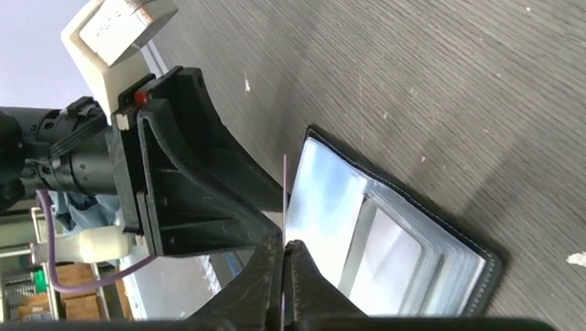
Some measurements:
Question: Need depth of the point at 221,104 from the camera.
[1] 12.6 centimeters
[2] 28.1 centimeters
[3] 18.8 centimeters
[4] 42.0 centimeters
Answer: 4

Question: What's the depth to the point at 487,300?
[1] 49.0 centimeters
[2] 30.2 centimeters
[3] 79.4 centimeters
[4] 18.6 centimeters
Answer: 4

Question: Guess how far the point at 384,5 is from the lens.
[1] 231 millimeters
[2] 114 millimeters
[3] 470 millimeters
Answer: 1

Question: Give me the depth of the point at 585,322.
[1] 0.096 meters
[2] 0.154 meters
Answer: 2

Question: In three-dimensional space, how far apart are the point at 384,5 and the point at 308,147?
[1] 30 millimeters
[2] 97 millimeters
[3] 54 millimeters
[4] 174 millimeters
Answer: 2

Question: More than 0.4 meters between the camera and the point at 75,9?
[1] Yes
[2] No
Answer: 1

